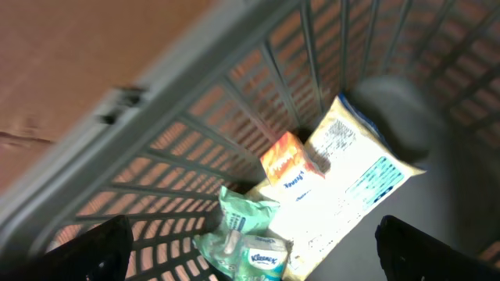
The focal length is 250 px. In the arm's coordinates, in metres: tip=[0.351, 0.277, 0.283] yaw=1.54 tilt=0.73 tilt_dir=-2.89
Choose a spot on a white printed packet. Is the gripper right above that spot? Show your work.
White printed packet: at (343, 187)
Where the gripper would land: (294, 212)
Offset right in the picture ≈ 0.056 m
Offset up in the picture ≈ 0.029 m
Picture right, in the arm's axes = (cos(yaw), sin(yaw)) = (cos(1.54), sin(1.54)) = (0.031, 1.000)
Picture up, in the arm's axes = (-sin(yaw), cos(yaw)) = (-1.000, 0.031)
Move = offset right * picture right + offset up * picture up = 0.056 * (0.031, 1.000) + 0.029 * (-1.000, 0.031) = (-0.027, 0.057) m
Target = tip + move = (0.351, 0.277) + (-0.027, 0.057) = (0.324, 0.334) m
Distance to move = sqrt((-0.027)^2 + 0.057^2) = 0.063 m
Lined up (within 0.02 m)? 0.063 >= 0.02, so no
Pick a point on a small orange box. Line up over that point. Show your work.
Small orange box: at (285, 159)
Where the gripper would land: (294, 212)
Offset right in the picture ≈ -0.007 m
Offset up in the picture ≈ 0.060 m
Picture right, in the arm's axes = (cos(yaw), sin(yaw)) = (cos(1.54), sin(1.54)) = (0.031, 1.000)
Picture up, in the arm's axes = (-sin(yaw), cos(yaw)) = (-1.000, 0.031)
Move = offset right * picture right + offset up * picture up = -0.007 * (0.031, 1.000) + 0.060 * (-1.000, 0.031) = (-0.060, -0.005) m
Target = tip + move = (0.351, 0.277) + (-0.060, -0.005) = (0.291, 0.272) m
Distance to move = sqrt((-0.060)^2 + (-0.005)^2) = 0.060 m
Lined up already (within 0.02 m)? 0.060 >= 0.02, so no
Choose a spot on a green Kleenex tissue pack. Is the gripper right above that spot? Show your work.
Green Kleenex tissue pack: at (246, 246)
Where the gripper would land: (294, 212)
Offset right in the picture ≈ -0.058 m
Offset up in the picture ≈ -0.040 m
Picture right, in the arm's axes = (cos(yaw), sin(yaw)) = (cos(1.54), sin(1.54)) = (0.031, 1.000)
Picture up, in the arm's axes = (-sin(yaw), cos(yaw)) = (-1.000, 0.031)
Move = offset right * picture right + offset up * picture up = -0.058 * (0.031, 1.000) + (-0.040) * (-1.000, 0.031) = (0.038, -0.059) m
Target = tip + move = (0.351, 0.277) + (0.038, -0.059) = (0.389, 0.218) m
Distance to move = sqrt(0.038^2 + (-0.059)^2) = 0.070 m
Lined up (within 0.02 m)? 0.070 >= 0.02, so no
